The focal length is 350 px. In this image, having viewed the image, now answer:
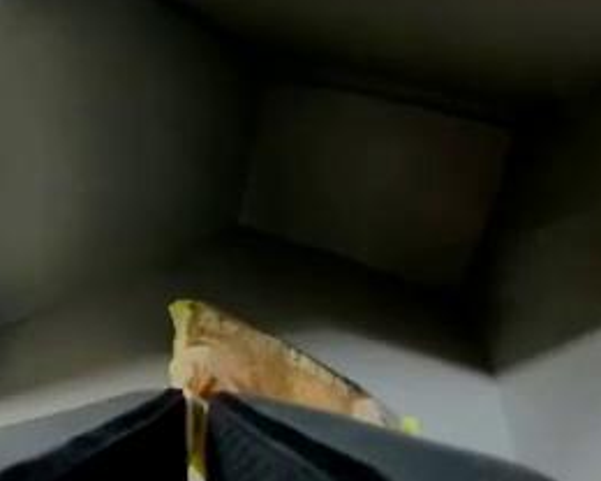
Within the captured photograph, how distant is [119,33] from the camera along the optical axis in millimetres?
170

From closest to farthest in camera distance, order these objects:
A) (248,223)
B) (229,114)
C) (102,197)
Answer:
1. (102,197)
2. (229,114)
3. (248,223)

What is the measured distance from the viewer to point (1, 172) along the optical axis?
0.393 feet

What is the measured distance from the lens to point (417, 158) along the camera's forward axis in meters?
0.42

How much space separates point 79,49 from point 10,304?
0.15 m

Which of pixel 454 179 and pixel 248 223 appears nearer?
pixel 454 179

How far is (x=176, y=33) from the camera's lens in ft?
0.74

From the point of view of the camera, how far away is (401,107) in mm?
411

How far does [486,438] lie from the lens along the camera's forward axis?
0.20m

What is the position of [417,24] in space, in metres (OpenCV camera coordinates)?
(0.073, -0.120, 0.186)

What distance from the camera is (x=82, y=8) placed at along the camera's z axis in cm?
13.7

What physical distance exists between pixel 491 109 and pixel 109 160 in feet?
1.25

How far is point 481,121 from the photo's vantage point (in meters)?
0.39

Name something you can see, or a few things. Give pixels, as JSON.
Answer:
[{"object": "yellow snack packet", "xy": [285, 373]}]

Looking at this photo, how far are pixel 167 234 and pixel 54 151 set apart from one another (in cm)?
15.4

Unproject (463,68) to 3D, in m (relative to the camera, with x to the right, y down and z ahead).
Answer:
(0.134, -0.130, 0.262)

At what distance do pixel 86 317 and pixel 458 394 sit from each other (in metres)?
0.25

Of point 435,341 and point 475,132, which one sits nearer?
point 435,341
